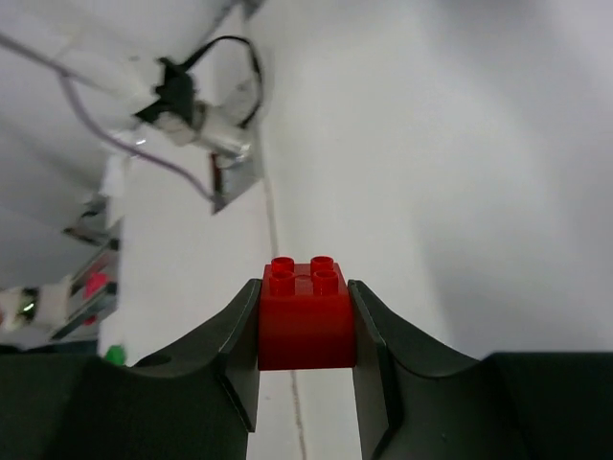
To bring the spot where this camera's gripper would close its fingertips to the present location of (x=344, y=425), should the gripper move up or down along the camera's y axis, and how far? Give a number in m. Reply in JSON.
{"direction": "down", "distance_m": 0.165}

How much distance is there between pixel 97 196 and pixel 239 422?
1421mm

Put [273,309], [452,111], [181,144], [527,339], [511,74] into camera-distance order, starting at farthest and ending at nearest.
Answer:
[181,144] > [452,111] > [511,74] > [527,339] > [273,309]

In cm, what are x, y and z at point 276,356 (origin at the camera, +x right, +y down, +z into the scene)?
(-1.2, 3.9, 11.9)

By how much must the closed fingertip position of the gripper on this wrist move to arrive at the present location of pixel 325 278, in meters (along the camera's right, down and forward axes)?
(0.007, -0.006, -0.018)

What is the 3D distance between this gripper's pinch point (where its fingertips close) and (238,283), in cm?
39.8

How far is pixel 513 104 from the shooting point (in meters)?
0.32

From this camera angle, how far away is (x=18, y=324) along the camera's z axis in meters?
0.96

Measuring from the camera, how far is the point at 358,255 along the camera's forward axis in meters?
0.40

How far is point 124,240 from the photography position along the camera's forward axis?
879mm

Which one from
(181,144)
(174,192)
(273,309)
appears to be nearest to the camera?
(273,309)

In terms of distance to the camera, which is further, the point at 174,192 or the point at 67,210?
the point at 67,210

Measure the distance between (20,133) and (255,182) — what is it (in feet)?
2.87

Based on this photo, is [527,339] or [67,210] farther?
[67,210]

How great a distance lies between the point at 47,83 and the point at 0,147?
0.975 feet

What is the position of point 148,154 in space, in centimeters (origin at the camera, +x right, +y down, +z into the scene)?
(-38.5, -18.7, 87.6)

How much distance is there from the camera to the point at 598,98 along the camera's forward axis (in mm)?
275

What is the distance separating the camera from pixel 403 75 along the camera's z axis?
40.5 cm

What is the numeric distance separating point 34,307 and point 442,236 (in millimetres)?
1069

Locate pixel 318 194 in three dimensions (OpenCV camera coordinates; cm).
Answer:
(0.6, -4.9, 46.0)

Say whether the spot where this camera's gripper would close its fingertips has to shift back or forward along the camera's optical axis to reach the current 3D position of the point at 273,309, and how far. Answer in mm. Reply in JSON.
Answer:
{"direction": "back", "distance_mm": 28}

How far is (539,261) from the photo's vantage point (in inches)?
11.02

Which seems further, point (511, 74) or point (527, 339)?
point (511, 74)

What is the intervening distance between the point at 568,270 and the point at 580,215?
0.04m

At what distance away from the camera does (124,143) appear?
961mm

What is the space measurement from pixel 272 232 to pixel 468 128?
272mm

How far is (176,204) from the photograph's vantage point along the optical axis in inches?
28.35
